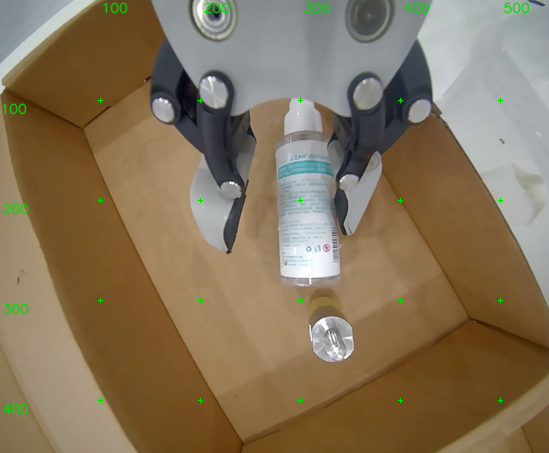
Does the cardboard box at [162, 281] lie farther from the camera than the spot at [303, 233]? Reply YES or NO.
YES
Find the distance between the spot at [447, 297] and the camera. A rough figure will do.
150 millimetres, roughly.
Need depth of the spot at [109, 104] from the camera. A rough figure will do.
About 169 millimetres from the camera.
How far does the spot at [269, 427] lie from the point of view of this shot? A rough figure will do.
Its depth is about 152 millimetres.
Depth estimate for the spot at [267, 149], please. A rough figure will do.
It's 162 millimetres away.
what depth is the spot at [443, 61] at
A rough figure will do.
That's 160 millimetres.
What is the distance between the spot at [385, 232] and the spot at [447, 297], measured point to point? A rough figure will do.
Close to 68 millimetres.
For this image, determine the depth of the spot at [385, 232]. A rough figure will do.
154 millimetres, roughly.
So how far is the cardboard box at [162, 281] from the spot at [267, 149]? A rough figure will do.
About 136 millimetres apart.
